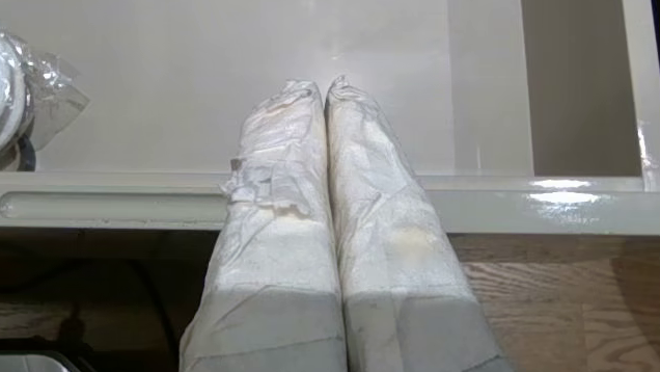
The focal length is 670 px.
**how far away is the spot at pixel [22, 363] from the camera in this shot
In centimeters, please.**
around 59.1 centimeters

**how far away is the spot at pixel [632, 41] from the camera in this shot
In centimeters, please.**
around 36.8 centimeters

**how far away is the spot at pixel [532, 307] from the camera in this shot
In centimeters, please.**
around 89.9 centimeters

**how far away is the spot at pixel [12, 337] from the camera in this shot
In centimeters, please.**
around 83.8 centimeters

